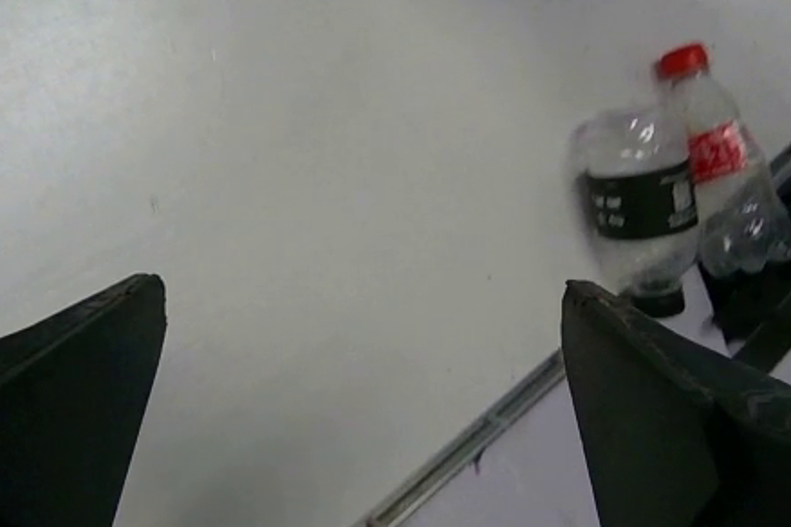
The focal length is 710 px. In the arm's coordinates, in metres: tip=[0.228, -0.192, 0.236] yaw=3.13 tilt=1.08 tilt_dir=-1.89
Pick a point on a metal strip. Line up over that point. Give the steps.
Metal strip: pixel (465, 450)
Where the gripper would land: (157, 293)
Offset right in the picture: about 0.179 m
Offset up in the picture: about -0.092 m
Picture right, in the arm's axes = (cos(yaw), sin(yaw)) = (cos(3.13), sin(3.13)) = (-1.000, 0.012)
Picture up, in the arm's axes = (-sin(yaw), cos(yaw)) = (-0.012, -1.000)
Move = offset right * picture right + offset up * picture up = 0.179 * (-1.000, 0.012) + (-0.092) * (-0.012, -1.000) = (-0.178, 0.094) m
Goal = tip + move = (0.228, -0.192) + (-0.178, 0.094) = (0.050, -0.098) m
Length of the move = sqrt((-0.178)^2 + 0.094^2) = 0.201 m
Lined up already (within 0.02 m)? 0.201 >= 0.02, so no
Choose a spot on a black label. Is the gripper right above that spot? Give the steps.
Black label: pixel (654, 204)
Where the gripper would land: (157, 293)
Offset right in the picture: about 0.273 m
Offset up in the picture: about 0.052 m
Picture right, in the arm's axes = (cos(yaw), sin(yaw)) = (cos(3.13), sin(3.13)) = (-1.000, 0.012)
Picture up, in the arm's axes = (-sin(yaw), cos(yaw)) = (-0.012, -1.000)
Move = offset right * picture right + offset up * picture up = 0.273 * (-1.000, 0.012) + 0.052 * (-0.012, -1.000) = (-0.274, -0.049) m
Goal = tip + move = (0.228, -0.192) + (-0.274, -0.049) = (-0.046, -0.241) m
Length of the move = sqrt((-0.274)^2 + (-0.049)^2) = 0.278 m
Lined up (within 0.02 m)? 0.278 >= 0.02, so no
